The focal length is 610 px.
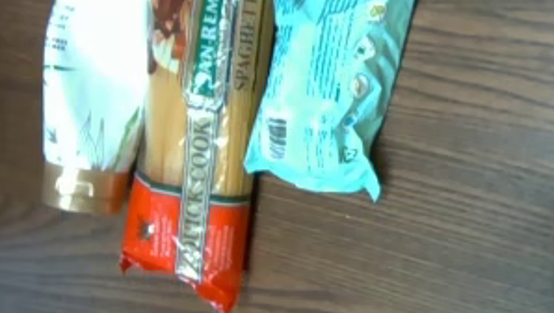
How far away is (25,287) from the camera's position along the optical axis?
51.4cm

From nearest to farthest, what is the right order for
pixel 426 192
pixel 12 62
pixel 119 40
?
pixel 426 192, pixel 119 40, pixel 12 62

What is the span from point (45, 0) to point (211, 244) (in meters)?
0.23

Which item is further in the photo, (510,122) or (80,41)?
(80,41)

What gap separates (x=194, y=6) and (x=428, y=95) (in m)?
0.14

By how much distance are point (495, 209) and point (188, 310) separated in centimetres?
22.4

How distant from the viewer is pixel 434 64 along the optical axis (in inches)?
12.01

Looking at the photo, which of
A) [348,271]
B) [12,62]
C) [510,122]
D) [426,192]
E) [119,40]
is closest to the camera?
[510,122]

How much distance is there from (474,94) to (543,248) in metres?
0.08

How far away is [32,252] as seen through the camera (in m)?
0.50

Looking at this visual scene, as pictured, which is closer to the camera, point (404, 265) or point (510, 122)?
point (510, 122)

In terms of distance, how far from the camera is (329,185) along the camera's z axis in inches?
12.92

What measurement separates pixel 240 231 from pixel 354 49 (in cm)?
13.3

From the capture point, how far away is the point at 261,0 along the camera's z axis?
0.34 meters

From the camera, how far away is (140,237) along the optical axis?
383mm

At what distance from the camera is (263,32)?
0.34 meters

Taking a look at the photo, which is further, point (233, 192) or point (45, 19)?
point (45, 19)

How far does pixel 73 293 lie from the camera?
48.2 centimetres

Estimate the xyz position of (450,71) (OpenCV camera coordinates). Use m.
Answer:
(0.089, -0.043, 0.300)

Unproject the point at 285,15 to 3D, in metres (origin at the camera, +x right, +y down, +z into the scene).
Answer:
(0.006, -0.073, 0.324)

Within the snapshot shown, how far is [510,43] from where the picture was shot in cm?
28.2

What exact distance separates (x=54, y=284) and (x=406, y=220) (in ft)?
0.99

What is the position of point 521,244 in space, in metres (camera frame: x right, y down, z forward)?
(0.122, 0.044, 0.284)
